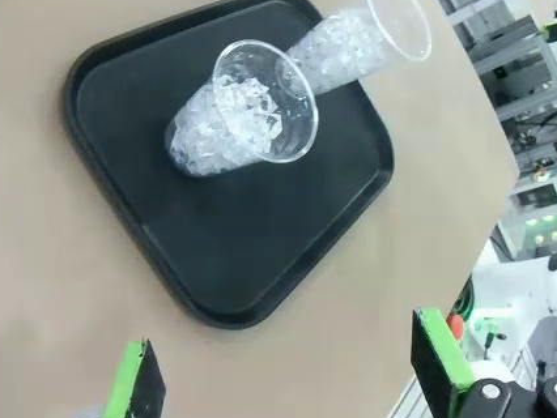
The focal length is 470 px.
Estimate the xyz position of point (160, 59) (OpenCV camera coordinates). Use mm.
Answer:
(-105, -132, 396)

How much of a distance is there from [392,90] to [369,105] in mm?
79

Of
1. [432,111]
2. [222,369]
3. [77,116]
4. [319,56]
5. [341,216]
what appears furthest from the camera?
[432,111]

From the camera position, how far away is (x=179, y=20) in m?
0.403

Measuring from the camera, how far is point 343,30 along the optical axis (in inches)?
15.59

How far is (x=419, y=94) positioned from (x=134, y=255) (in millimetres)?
495

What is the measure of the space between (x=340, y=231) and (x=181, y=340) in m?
0.202

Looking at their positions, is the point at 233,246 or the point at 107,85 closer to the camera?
the point at 107,85

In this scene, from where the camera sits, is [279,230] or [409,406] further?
[409,406]

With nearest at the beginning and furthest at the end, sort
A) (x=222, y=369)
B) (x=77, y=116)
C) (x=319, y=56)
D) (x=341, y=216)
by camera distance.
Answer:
(x=77, y=116)
(x=222, y=369)
(x=319, y=56)
(x=341, y=216)

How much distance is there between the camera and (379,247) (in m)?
0.538

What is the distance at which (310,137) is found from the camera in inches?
13.35

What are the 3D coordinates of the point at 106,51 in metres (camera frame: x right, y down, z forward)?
(-0.140, -0.127, 0.352)

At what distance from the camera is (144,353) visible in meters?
0.123

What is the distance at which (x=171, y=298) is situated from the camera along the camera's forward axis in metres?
0.366

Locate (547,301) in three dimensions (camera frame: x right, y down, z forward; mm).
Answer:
(475, 166, 734)

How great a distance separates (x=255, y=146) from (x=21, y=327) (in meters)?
0.208

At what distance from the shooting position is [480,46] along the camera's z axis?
2.605 m

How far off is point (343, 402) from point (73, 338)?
28.1cm

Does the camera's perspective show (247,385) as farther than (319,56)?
No

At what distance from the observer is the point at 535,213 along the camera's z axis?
250.6cm

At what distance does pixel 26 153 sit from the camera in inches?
12.27

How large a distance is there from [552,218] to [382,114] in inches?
97.03
